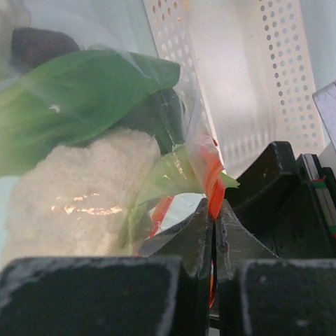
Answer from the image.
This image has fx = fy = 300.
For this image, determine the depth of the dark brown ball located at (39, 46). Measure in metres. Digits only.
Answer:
0.331
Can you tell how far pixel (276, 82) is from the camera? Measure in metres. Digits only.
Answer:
0.467
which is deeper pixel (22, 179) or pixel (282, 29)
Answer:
pixel (282, 29)
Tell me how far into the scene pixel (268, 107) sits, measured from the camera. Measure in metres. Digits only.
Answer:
0.484
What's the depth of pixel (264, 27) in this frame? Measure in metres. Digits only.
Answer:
0.459
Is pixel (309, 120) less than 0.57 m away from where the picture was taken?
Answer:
yep
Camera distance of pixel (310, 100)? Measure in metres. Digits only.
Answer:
0.427
